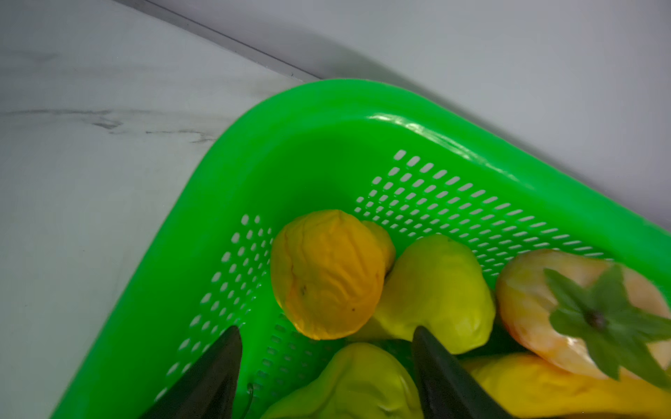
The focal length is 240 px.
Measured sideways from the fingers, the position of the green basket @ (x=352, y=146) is 1.3 cm right.
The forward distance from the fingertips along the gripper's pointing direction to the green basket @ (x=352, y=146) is 5.2 cm.
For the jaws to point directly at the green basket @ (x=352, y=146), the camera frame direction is up.
